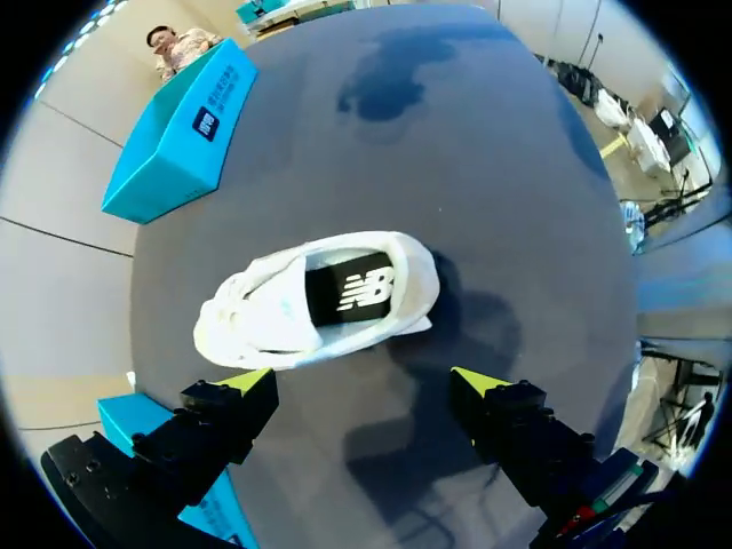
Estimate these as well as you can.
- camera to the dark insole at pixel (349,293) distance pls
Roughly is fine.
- 22 cm
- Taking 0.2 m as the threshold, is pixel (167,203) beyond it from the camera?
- yes
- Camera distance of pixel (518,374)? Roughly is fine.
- 21 cm
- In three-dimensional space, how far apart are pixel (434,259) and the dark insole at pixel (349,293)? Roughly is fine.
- 10 cm
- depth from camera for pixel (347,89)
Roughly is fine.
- 31 cm
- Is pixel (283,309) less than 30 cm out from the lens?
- yes
